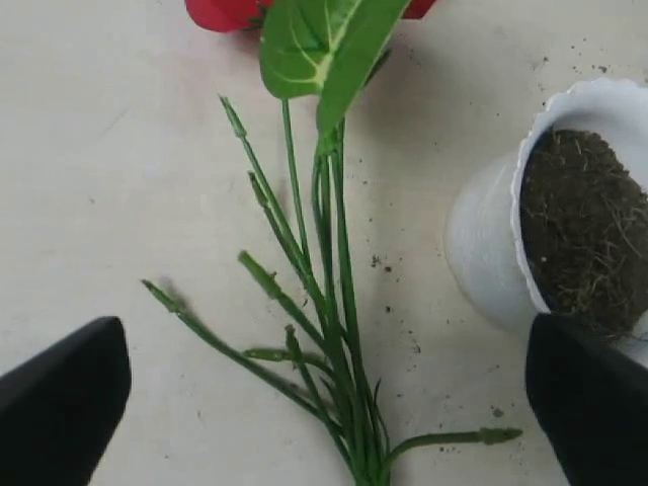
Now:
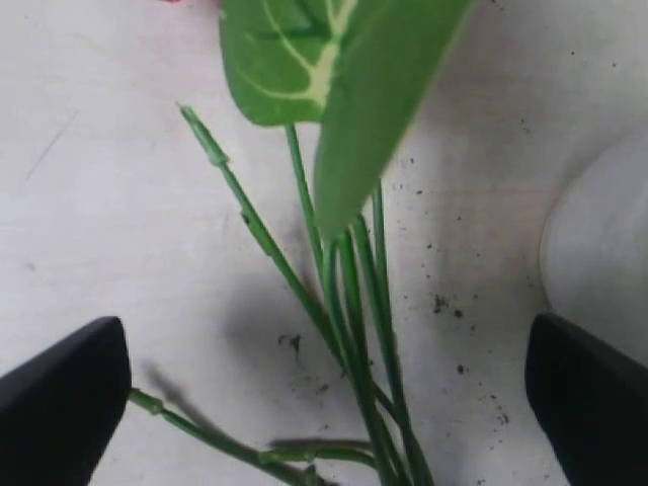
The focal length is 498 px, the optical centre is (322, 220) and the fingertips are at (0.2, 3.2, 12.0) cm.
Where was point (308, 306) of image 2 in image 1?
[286, 246]
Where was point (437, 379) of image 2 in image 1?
[372, 313]
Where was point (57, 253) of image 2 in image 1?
[111, 193]
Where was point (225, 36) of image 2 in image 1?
[263, 51]
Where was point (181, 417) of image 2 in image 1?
[190, 317]
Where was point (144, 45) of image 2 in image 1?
[188, 63]
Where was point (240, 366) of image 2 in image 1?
[232, 288]
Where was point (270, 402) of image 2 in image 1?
[251, 318]
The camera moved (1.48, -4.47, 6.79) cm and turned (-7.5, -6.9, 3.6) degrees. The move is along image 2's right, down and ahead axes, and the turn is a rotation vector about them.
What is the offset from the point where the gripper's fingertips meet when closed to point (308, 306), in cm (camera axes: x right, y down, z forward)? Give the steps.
In image 1: (286, 246)
Lens distortion: small
Corrected for the turn = (286, 246) rotated by (7.5, 6.9, -3.6) degrees = (346, 181)
Disparity in y = 181 - 306 = -125 px
Pixels from centre = 181 - 220 = -39 px
Depth = (focal length * move down - pixels from centre * move ahead) / disparity = (498 * (-4.47) - (-39) * 6.79) / (-125) = (-2226.06 - (-264.81)) / (-125) = -1961.25 / (-125) = 15.7 cm
Right of the camera = (x - centre x) * depth / focal length = (308 - 322) * 15.7 / 498 = -0.4 cm
Down from the camera = (y - centre y) * depth / focal length = (306 - 220) * 15.7 / 498 = 2.7 cm
Offset = (right, down, depth) - fingertips = (-0.4, 2.7, 15.7) - (0.2, 3.2, 12.0) = (-0.6, -0.5, 3.7) cm
Is that point where the fingertips would close? no
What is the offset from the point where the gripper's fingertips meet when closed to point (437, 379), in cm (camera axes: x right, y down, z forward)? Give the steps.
In image 1: (372, 313)
Lens distortion: small
Corrected for the turn = (372, 313) rotated by (7.5, 6.9, -3.6) degrees = (436, 243)
Disparity in y = 243 - 379 = -136 px
Pixels from centre = 243 - 220 = 23 px
Depth = (focal length * move down - pixels from centre * move ahead) / disparity = (498 * (-4.47) - 23 * 6.79) / (-136) = (-2226.06 - 156.17) / (-136) = -2382.23 / (-136) = 17.5 cm
Right of the camera = (x - centre x) * depth / focal length = (437 - 322) * 17.5 / 498 = 4.0 cm
Down from the camera = (y - centre y) * depth / focal length = (379 - 220) * 17.5 / 498 = 5.6 cm
Offset = (right, down, depth) - fingertips = (4.0, 5.6, 17.5) - (0.2, 3.2, 12.0) = (3.8, 2.4, 5.5) cm
Is that point where the fingertips would close? no
